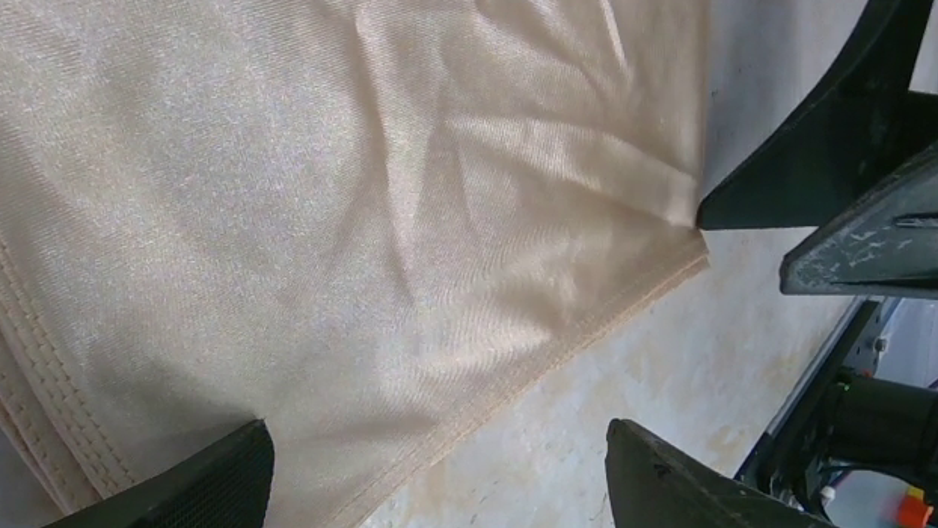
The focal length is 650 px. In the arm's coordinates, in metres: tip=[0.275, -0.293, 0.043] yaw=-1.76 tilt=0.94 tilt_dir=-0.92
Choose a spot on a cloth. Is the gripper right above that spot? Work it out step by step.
Cloth: at (294, 208)
Going straight down, the gripper lands at: (356, 406)
Gap right in the image ≈ -0.017 m
Gap up in the image ≈ 0.051 m
Image right, in the arm's axes = (cos(yaw), sin(yaw)) = (cos(-1.76), sin(-1.76)) = (-0.188, -0.982)
Image up, in the arm's axes = (-sin(yaw), cos(yaw)) = (0.982, -0.188)
Move = gap right * image right + gap up * image up = -0.017 * (-0.188, -0.982) + 0.051 * (0.982, -0.188) = (0.053, 0.007) m
New position = tip + move = (0.275, -0.293) + (0.053, 0.007) = (0.328, -0.286) m
Distance to move = sqrt(0.053^2 + 0.007^2) = 0.053 m
Lined up (within 0.02 m)? 0.053 >= 0.02, so no
